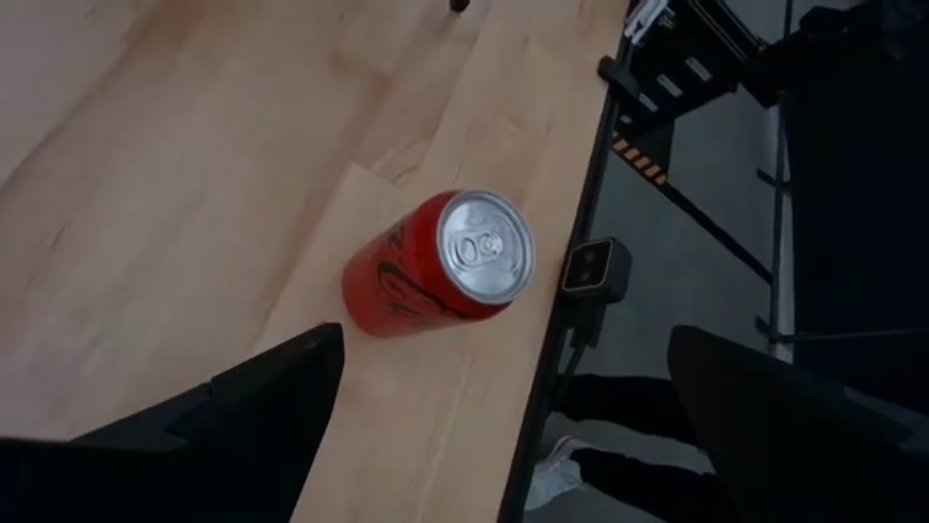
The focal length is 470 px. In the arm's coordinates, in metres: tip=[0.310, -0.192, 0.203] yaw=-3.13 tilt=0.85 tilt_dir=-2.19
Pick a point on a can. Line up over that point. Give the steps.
Can: pixel (440, 273)
Where the gripper would land: (288, 388)
Offset right in the image: about 0.029 m
Offset up in the image: about 0.044 m
Image right, in the arm's axes = (cos(yaw), sin(yaw)) = (cos(-3.13), sin(-3.13)) = (-1.000, -0.012)
Image up, in the arm's axes = (-sin(yaw), cos(yaw)) = (0.012, -1.000)
Move = offset right * image right + offset up * image up = 0.029 * (-1.000, -0.012) + 0.044 * (0.012, -1.000) = (-0.028, -0.044) m
Target = tip + move = (0.310, -0.192) + (-0.028, -0.044) = (0.282, -0.236) m
Distance to move = sqrt((-0.028)^2 + (-0.044)^2) = 0.052 m
Lined up before moving (within 0.02 m)? 0.052 >= 0.02, so no
